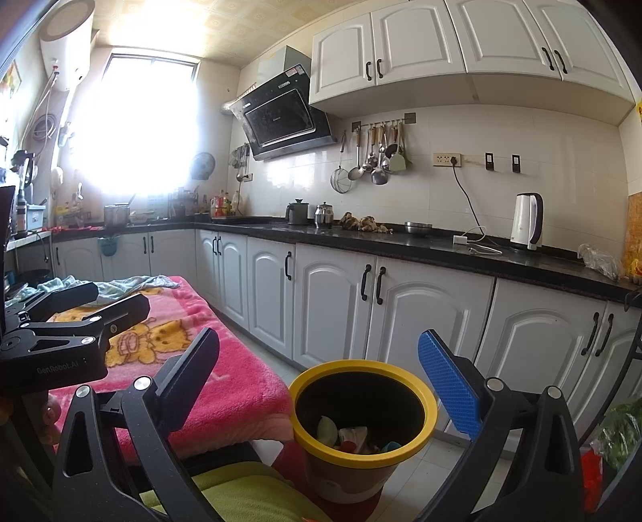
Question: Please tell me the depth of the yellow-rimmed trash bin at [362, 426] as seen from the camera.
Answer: ~48.8 centimetres.

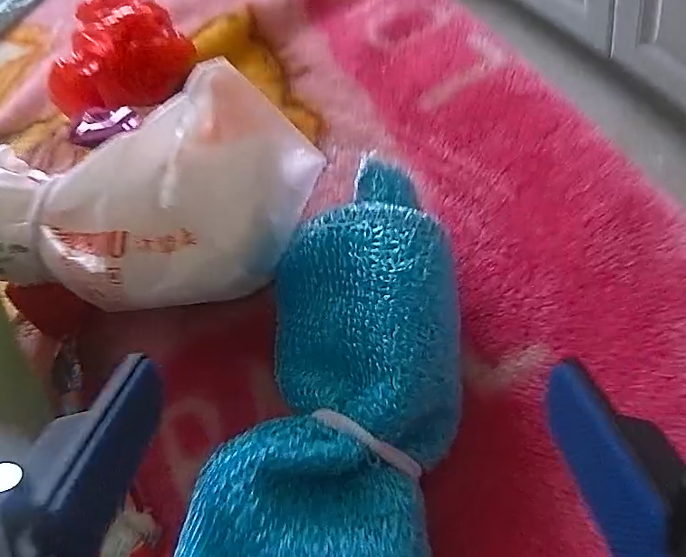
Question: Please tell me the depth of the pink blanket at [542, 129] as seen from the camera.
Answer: ~20.0 centimetres.

